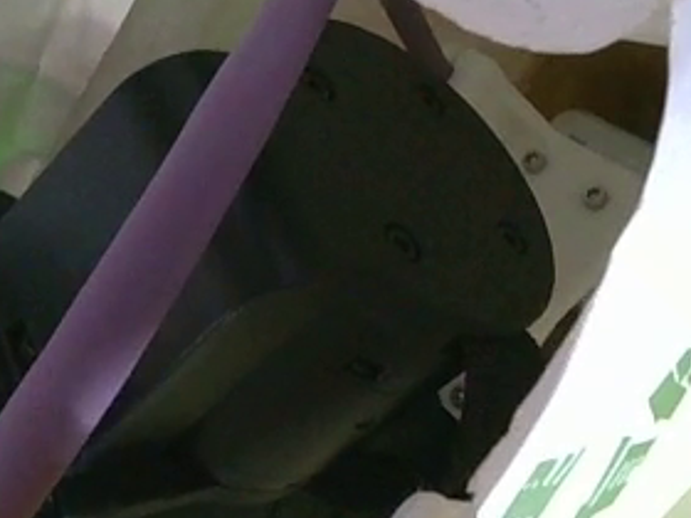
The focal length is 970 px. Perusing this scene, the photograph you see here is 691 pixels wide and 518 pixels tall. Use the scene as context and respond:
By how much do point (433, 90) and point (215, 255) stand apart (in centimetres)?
6.1

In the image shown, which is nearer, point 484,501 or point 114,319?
point 114,319

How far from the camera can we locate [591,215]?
222mm

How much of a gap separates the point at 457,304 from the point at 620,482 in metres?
0.085

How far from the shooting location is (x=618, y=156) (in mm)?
228

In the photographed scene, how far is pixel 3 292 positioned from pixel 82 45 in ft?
0.188

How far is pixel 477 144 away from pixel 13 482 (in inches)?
3.65

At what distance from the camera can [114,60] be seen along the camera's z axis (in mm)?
183

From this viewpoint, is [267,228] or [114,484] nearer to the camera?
[267,228]

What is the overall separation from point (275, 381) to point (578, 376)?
42 millimetres

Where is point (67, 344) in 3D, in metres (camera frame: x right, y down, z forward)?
(-0.028, 0.009, 0.098)

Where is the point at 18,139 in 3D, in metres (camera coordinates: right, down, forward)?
(-0.061, -0.022, 0.180)

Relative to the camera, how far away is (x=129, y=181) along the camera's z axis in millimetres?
122

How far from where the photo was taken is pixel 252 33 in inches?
4.77

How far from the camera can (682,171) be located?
125mm

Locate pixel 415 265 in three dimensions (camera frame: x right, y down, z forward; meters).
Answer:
(0.009, 0.001, 0.126)

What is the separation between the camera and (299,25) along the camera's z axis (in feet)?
0.403

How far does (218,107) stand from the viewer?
4.46 inches

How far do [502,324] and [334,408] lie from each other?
0.088 feet

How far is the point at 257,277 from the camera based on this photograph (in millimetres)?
110
